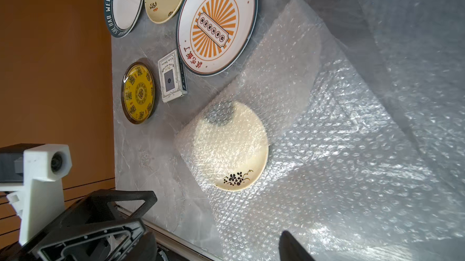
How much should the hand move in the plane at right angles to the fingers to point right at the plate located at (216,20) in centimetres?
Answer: left: 0.6 cm, up: 13.2 cm
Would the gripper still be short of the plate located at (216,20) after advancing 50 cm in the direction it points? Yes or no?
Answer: no
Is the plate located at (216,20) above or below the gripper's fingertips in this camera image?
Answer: above
